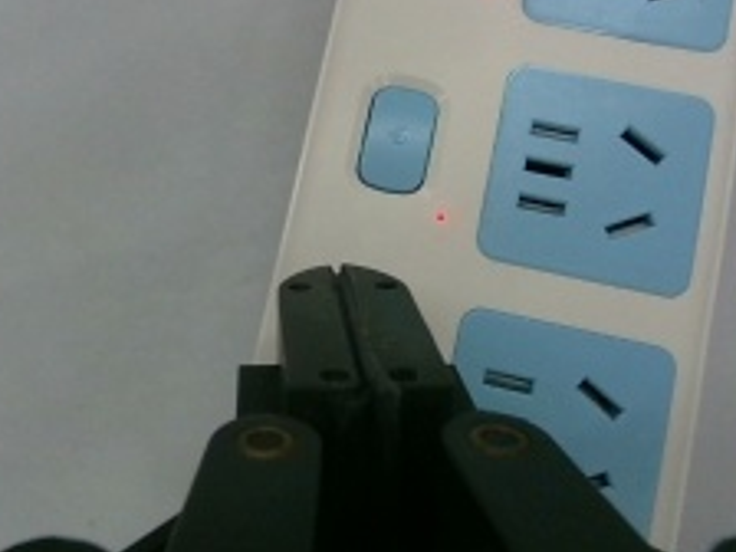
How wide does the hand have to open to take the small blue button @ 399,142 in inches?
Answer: 0.5 inches
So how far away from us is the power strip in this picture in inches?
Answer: 4.7 inches
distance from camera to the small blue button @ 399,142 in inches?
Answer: 4.8 inches
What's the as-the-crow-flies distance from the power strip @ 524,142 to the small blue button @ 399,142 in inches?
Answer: 0.8 inches
